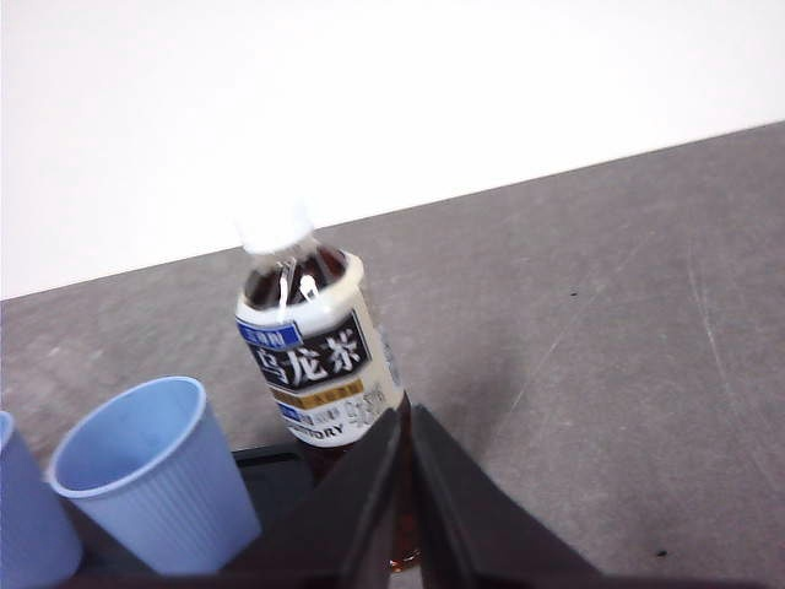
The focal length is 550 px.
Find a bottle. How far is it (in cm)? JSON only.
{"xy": [309, 330], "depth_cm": 23.3}
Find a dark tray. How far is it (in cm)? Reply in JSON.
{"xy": [276, 475], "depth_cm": 38.3}
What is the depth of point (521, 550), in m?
0.07
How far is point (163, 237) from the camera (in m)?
0.79
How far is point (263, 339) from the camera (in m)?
0.24
